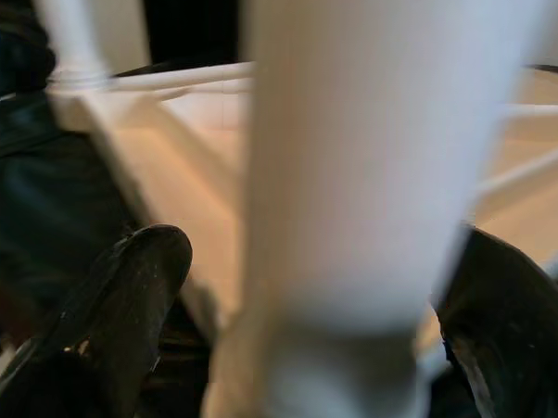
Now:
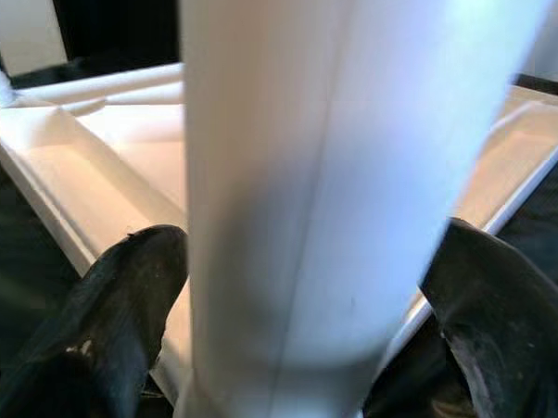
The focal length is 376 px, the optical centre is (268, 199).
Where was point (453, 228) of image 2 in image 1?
on the gripper
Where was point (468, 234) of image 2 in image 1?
on the gripper
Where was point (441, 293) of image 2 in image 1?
on the gripper
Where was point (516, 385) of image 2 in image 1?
on the gripper
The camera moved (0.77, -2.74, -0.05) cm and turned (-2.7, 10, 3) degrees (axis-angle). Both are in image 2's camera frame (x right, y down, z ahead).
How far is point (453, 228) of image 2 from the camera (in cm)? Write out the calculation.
Match in image 1: it moves with the camera, so can't triangulate
Depth: about 7.7 cm
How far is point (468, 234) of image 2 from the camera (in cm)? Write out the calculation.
Match in image 1: it moves with the camera, so can't triangulate
Depth: about 7.4 cm
